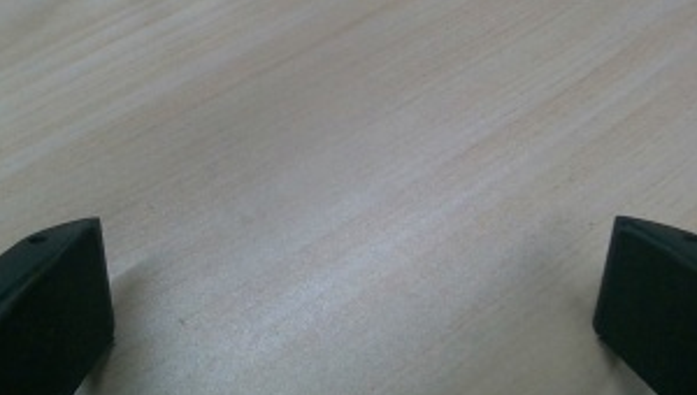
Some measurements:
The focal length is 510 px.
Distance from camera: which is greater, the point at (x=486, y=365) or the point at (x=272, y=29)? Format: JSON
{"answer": "point at (x=272, y=29)"}
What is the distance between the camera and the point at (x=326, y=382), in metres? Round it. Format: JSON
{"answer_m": 0.09}
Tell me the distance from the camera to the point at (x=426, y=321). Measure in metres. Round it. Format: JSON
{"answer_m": 0.10}
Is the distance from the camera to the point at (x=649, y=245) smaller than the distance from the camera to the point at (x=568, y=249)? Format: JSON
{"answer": true}
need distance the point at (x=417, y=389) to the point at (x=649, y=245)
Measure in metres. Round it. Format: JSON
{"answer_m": 0.05}
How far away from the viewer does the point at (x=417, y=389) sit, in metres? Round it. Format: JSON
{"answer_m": 0.10}
